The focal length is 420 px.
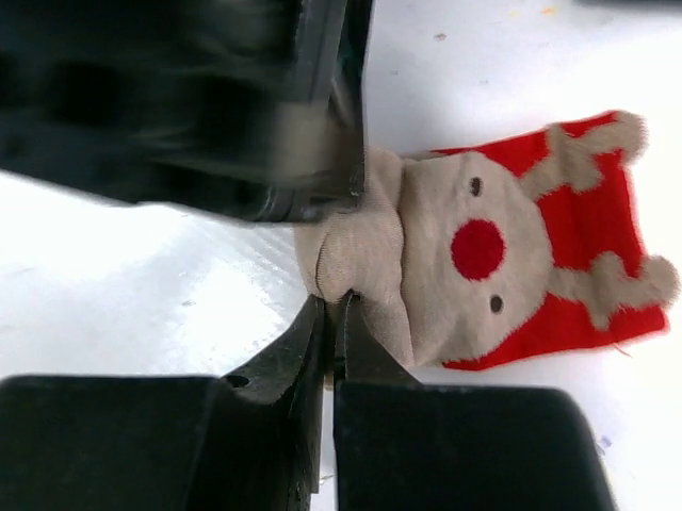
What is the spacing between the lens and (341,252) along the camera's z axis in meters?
0.131

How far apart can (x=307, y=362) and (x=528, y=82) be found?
140 millimetres

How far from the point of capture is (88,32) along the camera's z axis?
44 mm

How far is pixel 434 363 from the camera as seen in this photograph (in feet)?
0.501

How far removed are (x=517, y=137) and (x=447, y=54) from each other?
0.044 metres

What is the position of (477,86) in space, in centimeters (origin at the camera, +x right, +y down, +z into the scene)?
(5.0, -6.5, 16.2)

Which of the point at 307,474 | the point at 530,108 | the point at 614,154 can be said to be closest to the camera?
the point at 307,474

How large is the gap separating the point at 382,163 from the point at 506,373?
0.094 metres

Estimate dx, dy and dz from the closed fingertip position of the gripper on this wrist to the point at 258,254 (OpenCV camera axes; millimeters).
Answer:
(-31, -18, 16)

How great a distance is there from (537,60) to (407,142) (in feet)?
0.196

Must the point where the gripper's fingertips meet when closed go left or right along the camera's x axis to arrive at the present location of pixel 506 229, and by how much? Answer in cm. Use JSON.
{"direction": "right", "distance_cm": 6.2}

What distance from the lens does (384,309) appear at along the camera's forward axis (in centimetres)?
14.0

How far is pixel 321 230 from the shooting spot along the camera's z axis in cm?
13.1

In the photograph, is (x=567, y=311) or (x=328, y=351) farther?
(x=567, y=311)

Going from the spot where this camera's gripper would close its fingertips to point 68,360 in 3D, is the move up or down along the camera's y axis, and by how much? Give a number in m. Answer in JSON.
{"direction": "down", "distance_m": 0.025}

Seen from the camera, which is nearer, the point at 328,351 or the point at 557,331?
the point at 328,351

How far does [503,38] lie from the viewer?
0.532ft

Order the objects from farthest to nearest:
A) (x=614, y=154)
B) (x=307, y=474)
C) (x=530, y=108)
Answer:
(x=530, y=108), (x=614, y=154), (x=307, y=474)

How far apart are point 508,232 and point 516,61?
69 millimetres

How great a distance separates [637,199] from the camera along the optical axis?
0.526 ft

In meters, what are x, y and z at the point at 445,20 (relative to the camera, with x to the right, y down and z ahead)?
(0.038, -0.091, 0.163)

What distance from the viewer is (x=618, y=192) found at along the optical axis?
13.9cm

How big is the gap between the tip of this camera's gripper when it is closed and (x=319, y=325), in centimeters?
3.7

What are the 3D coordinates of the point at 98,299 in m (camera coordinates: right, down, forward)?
(-0.101, 0.019, 0.167)

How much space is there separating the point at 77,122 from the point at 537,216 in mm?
143

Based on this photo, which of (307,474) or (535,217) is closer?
(307,474)

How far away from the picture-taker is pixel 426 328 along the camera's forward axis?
0.481ft
